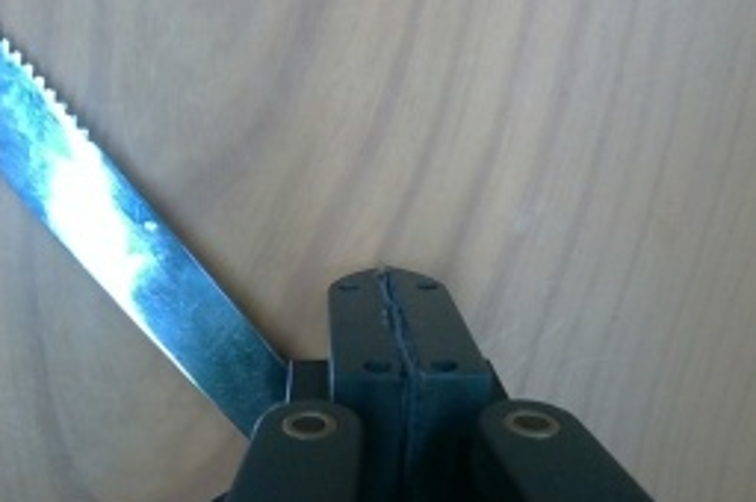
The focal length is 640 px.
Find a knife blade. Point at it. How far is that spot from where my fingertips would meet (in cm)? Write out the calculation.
Where the fingertips would meet: pixel (394, 360), depth ≈ 11.2 cm
Knife blade: pixel (13, 116), depth ≈ 10.2 cm
Forward = object depth - fingertip depth = 10.2 - 11.2 = -1.0 cm
Right of the fingertips ≈ -6.2 cm
Down from the fingertips ≈ -3.9 cm
Total distance = √(forward² + right² + down²) = √((-1.0)² + (-6.2)² + (-3.9)²) = 7.4 cm
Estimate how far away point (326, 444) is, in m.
0.071
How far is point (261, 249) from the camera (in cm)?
10.7
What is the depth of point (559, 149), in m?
0.104
